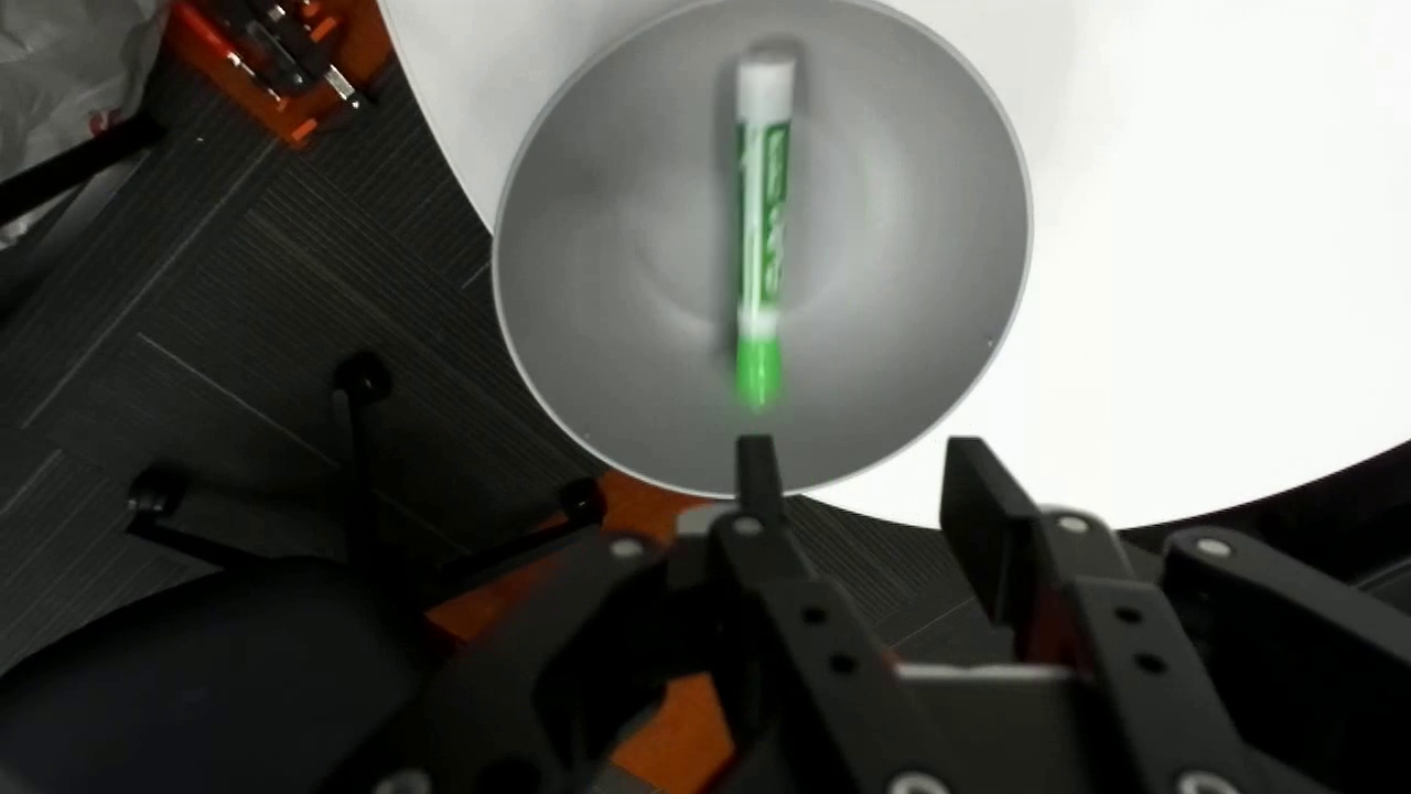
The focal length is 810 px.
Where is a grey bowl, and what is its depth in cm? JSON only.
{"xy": [908, 183], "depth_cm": 30.7}
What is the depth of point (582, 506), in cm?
132.1
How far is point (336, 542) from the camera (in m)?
1.371
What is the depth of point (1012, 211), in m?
0.267
